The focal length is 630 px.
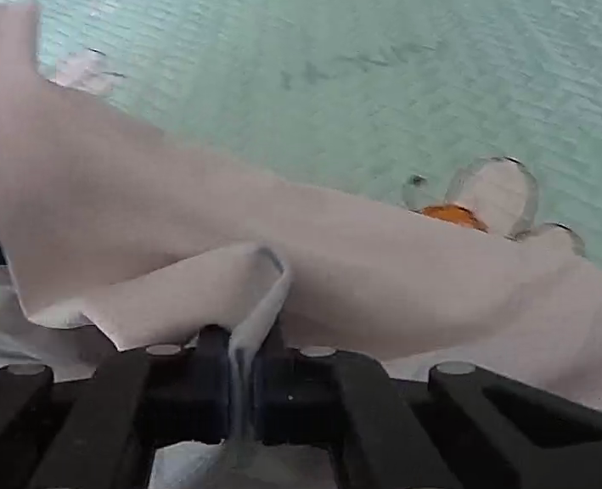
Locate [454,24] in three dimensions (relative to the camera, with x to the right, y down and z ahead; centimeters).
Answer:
(12.6, -17.3, 47.6)

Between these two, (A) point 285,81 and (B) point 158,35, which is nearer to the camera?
(A) point 285,81

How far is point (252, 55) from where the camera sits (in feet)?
1.615

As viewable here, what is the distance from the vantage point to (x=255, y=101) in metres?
0.430

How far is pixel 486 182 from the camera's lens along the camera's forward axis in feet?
1.059

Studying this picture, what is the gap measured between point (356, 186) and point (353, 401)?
26.2 cm

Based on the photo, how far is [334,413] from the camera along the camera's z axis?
0.091 m

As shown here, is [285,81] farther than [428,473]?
Yes

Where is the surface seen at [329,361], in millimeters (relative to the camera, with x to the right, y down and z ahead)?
(5, 19, 100)

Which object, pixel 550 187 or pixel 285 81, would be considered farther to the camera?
pixel 285 81

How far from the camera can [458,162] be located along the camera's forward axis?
0.340 meters

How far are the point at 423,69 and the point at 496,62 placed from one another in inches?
2.08

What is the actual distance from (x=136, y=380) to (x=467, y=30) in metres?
0.449

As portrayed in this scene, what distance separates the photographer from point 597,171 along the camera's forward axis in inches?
12.39

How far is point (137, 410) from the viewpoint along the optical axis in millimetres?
78

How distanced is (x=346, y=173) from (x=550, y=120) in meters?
0.131

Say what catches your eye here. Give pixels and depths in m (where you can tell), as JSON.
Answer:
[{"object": "shirt", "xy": [160, 193]}, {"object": "quilt", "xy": [586, 169], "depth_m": 0.316}]

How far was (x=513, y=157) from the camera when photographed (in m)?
0.335
